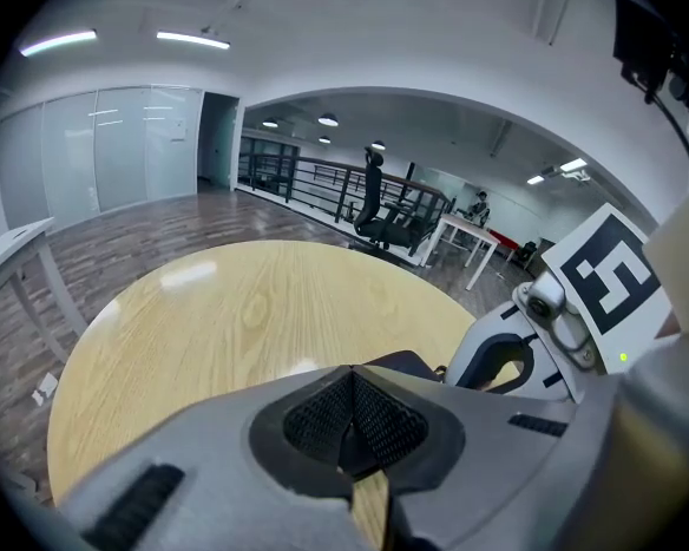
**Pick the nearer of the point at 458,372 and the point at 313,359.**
point at 458,372

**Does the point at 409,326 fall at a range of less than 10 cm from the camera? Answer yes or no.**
No.

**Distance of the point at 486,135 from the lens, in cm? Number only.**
291.6

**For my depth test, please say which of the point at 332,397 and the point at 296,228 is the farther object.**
point at 296,228

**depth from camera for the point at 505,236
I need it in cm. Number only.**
396.1

